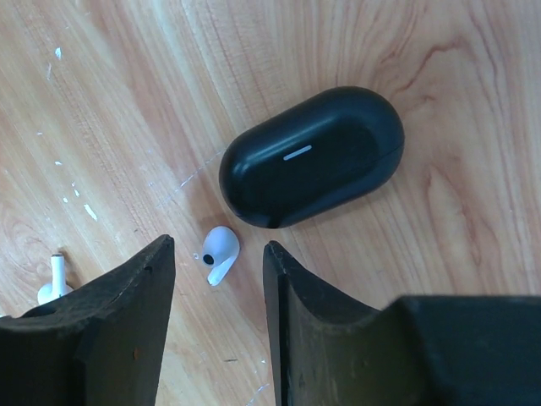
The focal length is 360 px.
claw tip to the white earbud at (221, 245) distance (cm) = 0.6
